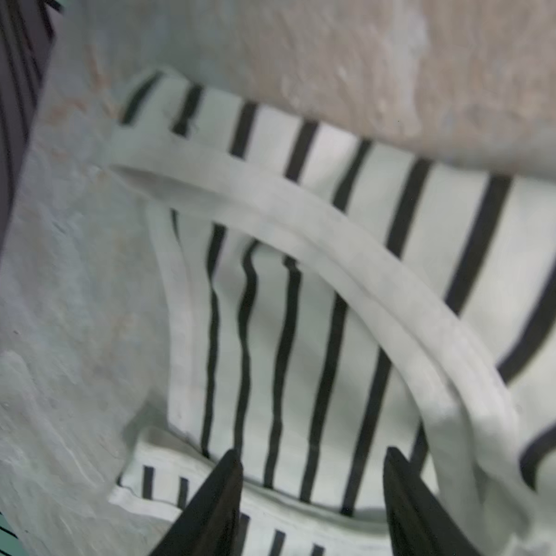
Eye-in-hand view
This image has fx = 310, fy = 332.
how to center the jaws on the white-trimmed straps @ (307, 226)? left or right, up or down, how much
left by 0.1 in, then up by 2.3 in
